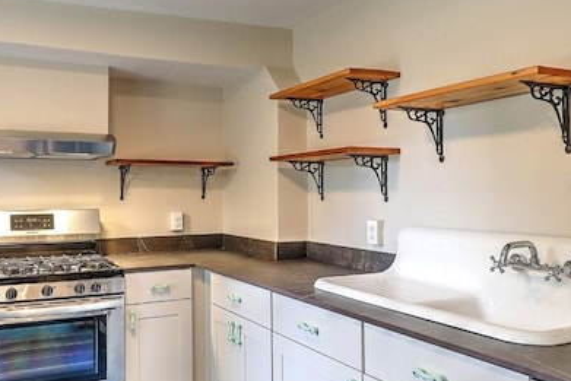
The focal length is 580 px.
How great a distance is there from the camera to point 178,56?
310 centimetres

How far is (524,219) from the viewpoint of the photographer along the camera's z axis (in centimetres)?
208

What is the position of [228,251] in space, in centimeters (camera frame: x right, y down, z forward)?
(-36, 39, 366)

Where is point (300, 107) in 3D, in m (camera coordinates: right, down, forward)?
(0.08, -0.46, 3.20)

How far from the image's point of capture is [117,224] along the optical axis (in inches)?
137

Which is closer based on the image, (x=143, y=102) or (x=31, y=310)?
(x=31, y=310)

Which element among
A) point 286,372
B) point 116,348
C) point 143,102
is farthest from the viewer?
point 143,102

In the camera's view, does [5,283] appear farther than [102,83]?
No

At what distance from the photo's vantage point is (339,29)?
3.02 metres

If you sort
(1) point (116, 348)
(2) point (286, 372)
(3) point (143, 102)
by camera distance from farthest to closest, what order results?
(3) point (143, 102) → (1) point (116, 348) → (2) point (286, 372)

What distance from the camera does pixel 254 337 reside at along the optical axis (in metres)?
2.58

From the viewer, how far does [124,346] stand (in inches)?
113

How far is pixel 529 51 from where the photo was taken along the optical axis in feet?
6.74

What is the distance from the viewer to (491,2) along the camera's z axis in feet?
7.21

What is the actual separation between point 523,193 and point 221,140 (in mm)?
2218

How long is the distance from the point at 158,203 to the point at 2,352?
4.35 feet

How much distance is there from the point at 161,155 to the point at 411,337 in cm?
234

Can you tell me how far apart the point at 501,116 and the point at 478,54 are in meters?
0.27

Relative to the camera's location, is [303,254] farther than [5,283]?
Yes

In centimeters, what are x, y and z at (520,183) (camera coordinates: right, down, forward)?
(82, -3, 209)

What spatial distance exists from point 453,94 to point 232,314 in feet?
4.72

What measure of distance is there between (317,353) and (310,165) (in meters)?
1.28

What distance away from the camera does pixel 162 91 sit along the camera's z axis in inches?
144
